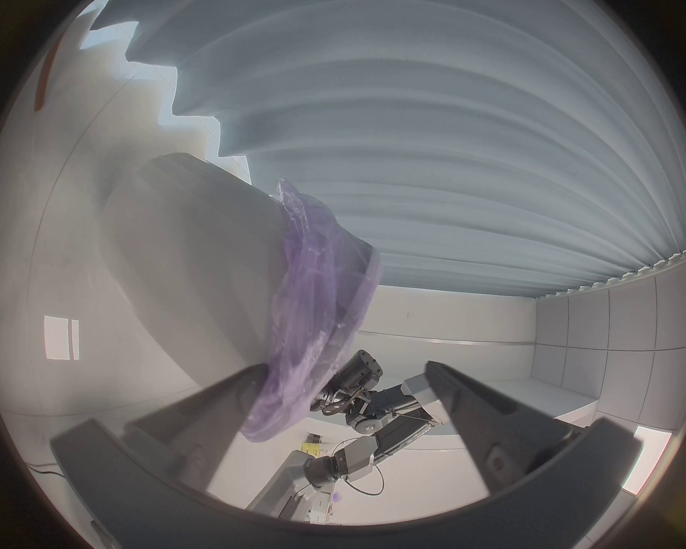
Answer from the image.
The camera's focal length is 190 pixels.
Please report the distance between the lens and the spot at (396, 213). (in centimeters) Depth: 73.4 cm.
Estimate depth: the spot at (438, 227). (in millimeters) Maybe 756 mm.
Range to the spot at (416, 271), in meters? Its depth is about 1.440 m.
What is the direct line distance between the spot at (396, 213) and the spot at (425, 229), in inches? About 7.1 in, straight-line.
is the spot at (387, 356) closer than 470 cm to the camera Yes.
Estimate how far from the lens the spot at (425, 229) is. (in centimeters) About 80.0 cm.
